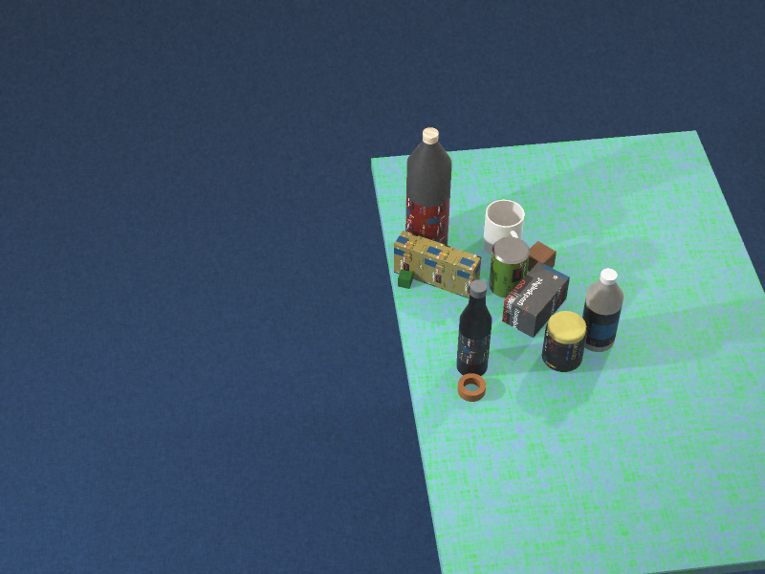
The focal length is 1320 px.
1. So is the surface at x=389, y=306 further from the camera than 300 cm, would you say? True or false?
True.
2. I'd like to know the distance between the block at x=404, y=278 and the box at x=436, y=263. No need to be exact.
8 cm.
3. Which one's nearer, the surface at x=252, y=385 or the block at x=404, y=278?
The block at x=404, y=278.
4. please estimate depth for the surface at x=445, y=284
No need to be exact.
265 cm.
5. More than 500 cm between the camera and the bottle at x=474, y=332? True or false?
False.
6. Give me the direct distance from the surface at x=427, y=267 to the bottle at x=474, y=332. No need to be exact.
27 cm.
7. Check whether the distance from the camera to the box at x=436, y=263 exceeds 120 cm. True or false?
True.
